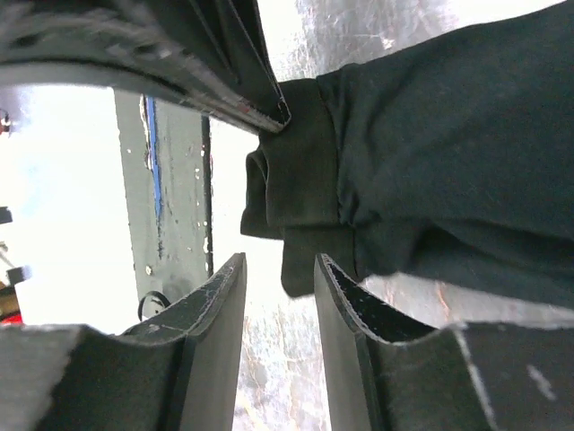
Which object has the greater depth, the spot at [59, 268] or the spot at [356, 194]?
the spot at [59, 268]
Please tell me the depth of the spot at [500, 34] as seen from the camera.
roughly 12.4 cm
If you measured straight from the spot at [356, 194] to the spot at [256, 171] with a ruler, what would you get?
roughly 5.3 cm
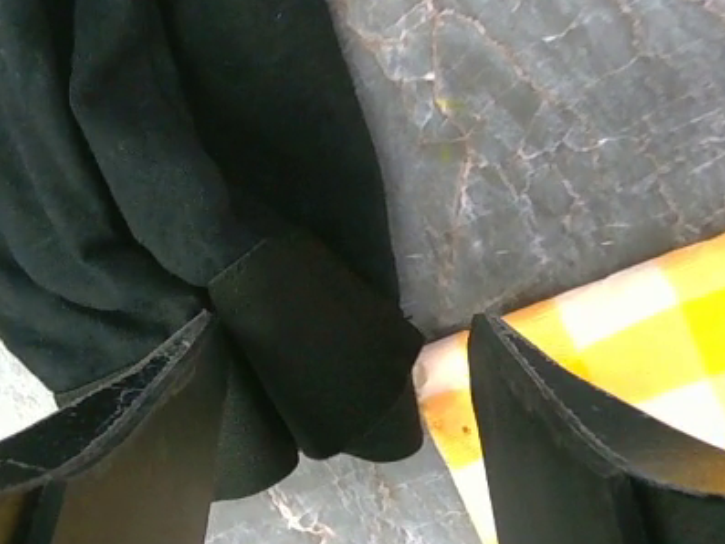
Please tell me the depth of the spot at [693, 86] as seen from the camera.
roughly 16.1 cm
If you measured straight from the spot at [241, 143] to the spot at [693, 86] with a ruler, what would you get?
roughly 10.5 cm
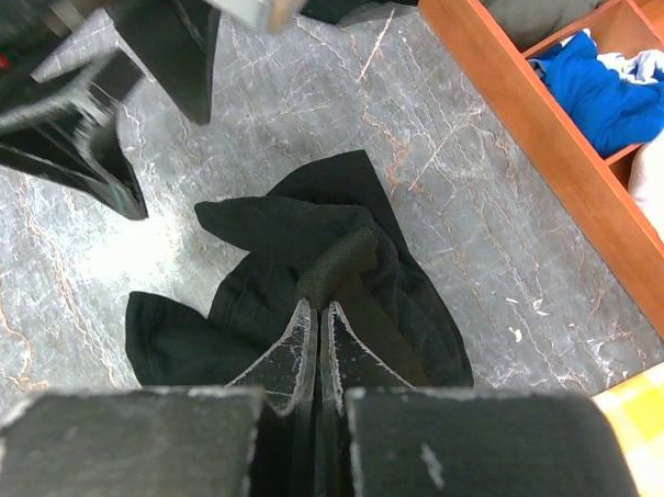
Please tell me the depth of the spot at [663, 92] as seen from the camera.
roughly 26.0 cm
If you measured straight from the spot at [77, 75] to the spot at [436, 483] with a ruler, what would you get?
roughly 14.0 cm
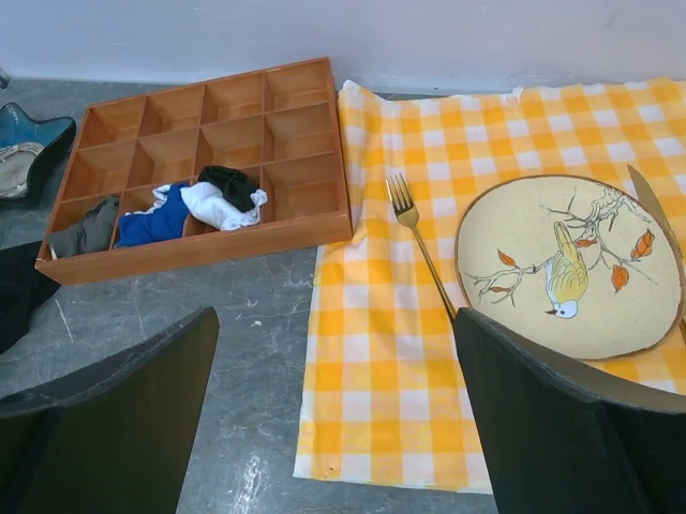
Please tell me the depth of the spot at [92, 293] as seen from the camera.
roughly 48.0 cm
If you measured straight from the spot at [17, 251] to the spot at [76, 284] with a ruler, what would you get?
roughly 10.4 cm
